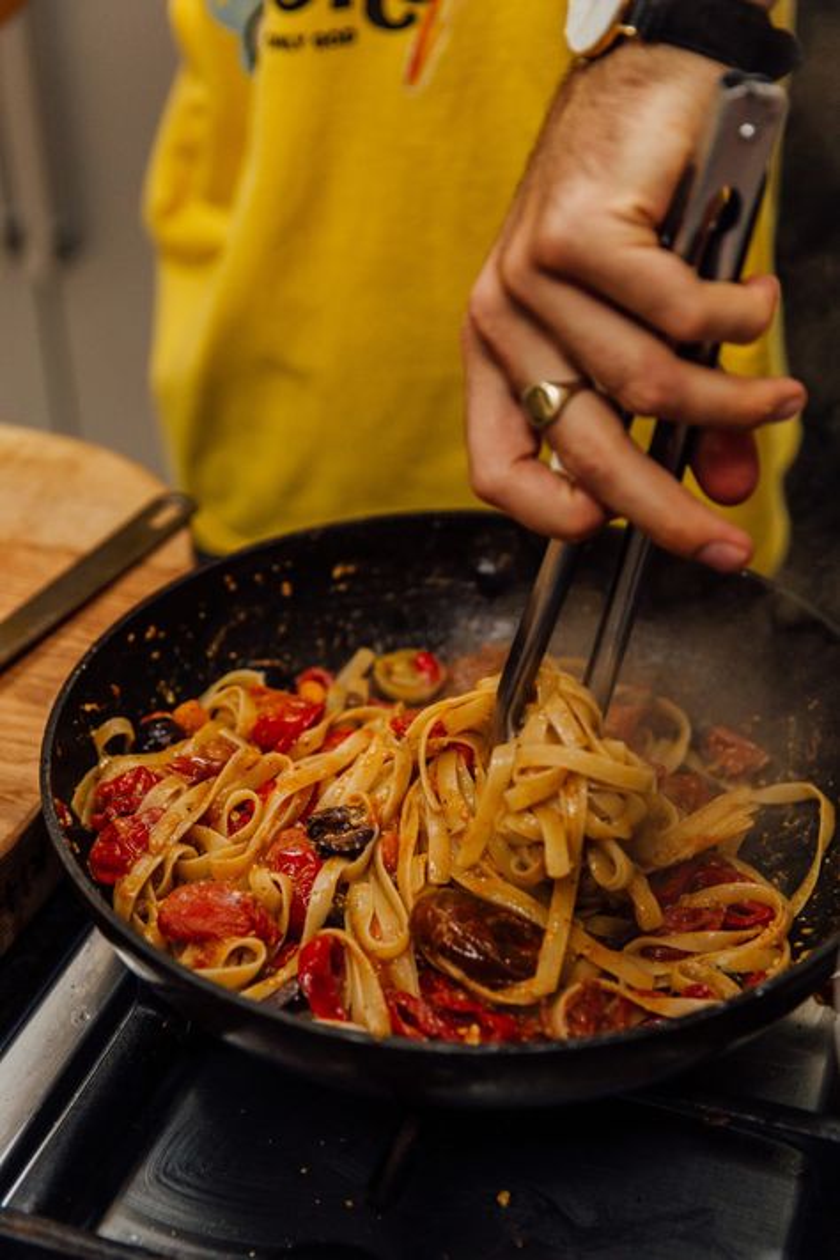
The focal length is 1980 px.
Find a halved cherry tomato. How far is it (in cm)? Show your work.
Position in the image: (213, 913)
Edge pixels: (160, 910), (275, 924)
Span in pixels = √((275 − 160)² + (924 − 910)²) = 116 px
Real span ≈ 4.0 cm
Depth = focal length × real span ÷ span in pixels = 1980 × 4.0 ÷ 116 = 68.3 cm
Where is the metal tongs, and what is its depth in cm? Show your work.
Position in the image: (711, 254)
Edge pixels: (509, 738), (764, 84)
Span in pixels = √((764 − 509)² + (738 − 84)²) = 702 px
Real span ≈ 20.7 cm
Depth = focal length × real span ÷ span in pixels = 1980 × 20.7 ÷ 702 = 58.4 cm
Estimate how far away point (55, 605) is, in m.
0.869
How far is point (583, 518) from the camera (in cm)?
61.8
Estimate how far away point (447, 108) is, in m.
0.898
